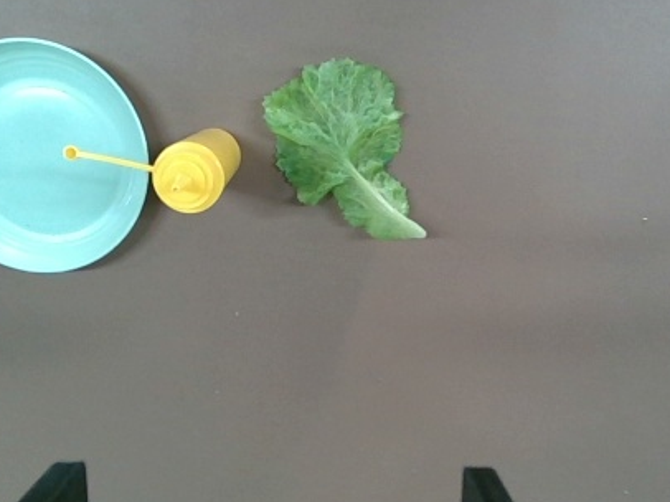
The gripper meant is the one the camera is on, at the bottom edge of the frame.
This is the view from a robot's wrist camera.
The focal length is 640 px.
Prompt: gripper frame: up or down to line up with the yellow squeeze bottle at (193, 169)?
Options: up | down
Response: up

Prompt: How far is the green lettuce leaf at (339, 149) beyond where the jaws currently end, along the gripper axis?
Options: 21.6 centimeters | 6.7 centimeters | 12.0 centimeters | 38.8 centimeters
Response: 38.8 centimeters

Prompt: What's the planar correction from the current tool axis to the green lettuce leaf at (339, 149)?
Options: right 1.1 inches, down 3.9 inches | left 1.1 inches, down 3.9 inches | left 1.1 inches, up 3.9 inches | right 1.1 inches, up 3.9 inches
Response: right 1.1 inches, up 3.9 inches

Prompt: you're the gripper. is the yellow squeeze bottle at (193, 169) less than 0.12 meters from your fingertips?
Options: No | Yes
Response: No

